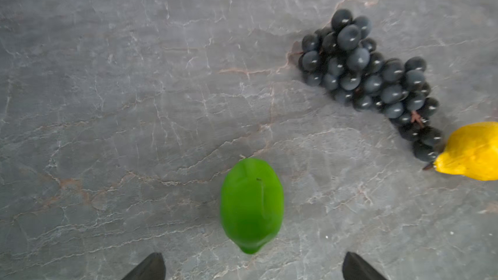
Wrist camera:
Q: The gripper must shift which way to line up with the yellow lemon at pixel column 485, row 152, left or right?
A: right
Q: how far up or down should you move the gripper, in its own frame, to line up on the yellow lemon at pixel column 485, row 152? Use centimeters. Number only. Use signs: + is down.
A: -0.4
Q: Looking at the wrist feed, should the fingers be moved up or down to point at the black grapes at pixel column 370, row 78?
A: up
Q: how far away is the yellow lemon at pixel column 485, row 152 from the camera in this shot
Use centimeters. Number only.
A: 18.4
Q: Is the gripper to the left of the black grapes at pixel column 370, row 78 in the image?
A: yes
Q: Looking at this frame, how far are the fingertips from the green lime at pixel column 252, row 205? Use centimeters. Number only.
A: 4.8
